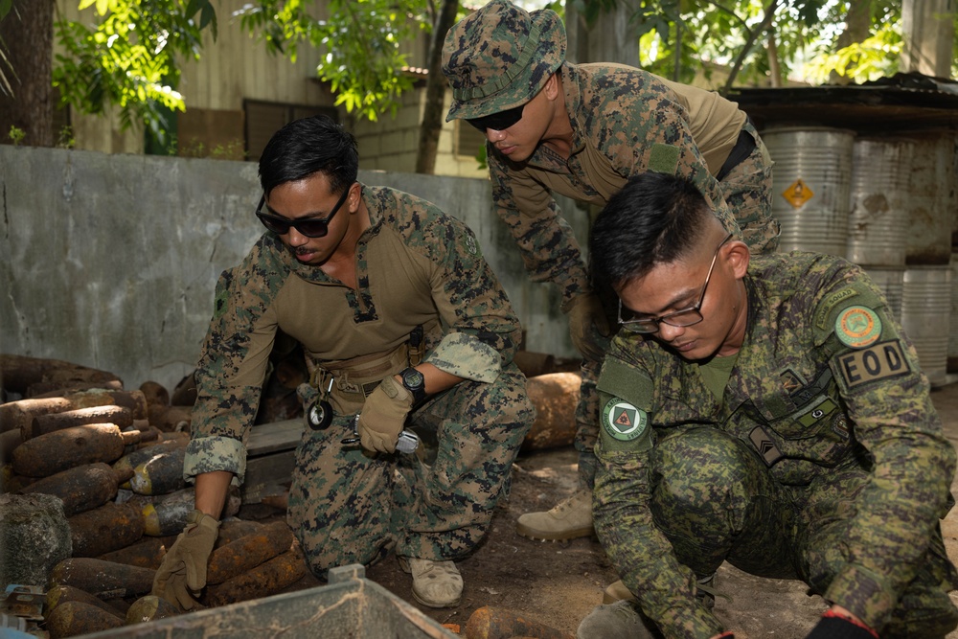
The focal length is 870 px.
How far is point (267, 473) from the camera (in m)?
3.539
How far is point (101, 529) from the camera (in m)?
2.844
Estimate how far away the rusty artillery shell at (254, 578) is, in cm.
266.0
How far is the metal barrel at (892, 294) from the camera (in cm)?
588.3
